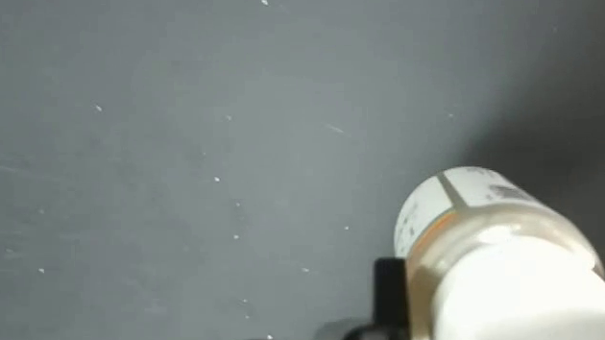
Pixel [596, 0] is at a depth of 0.30 m.
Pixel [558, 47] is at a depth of 0.31 m.
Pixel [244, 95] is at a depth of 0.34 m.
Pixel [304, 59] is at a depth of 0.33 m.
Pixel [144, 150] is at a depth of 0.36 m.
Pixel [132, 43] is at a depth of 0.35 m.
